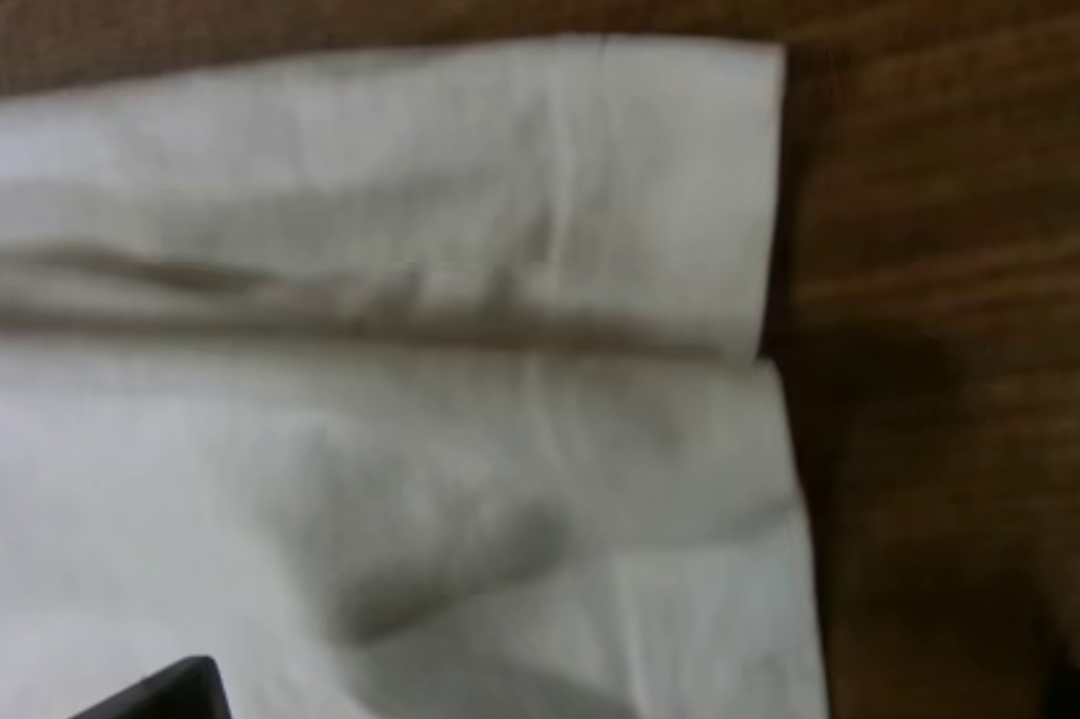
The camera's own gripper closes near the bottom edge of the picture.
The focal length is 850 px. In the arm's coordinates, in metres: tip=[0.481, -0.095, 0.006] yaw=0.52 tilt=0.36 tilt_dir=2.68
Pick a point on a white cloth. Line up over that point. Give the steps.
White cloth: at (305, 398)
Going straight down, the gripper lands at: (673, 651)
Gap right in the picture ~ -0.051 m
Gap up in the picture ~ 0.032 m
Picture right, in the arm's axes = (cos(yaw), sin(yaw)) = (cos(0.52), sin(0.52)) = (0.868, 0.497)
Picture up, in the arm's axes = (-sin(yaw), cos(yaw)) = (-0.497, 0.868)
Move = gap right * picture right + gap up * picture up = -0.051 * (0.868, 0.497) + 0.032 * (-0.497, 0.868) = (-0.060, 0.002) m
New position = tip + move = (0.481, -0.095) + (-0.060, 0.002) = (0.421, -0.093) m
Length of the move = sqrt((-0.060)**2 + 0.002**2) = 0.060 m
Already lined up (within 0.02 m)? 0.060 >= 0.02, so no
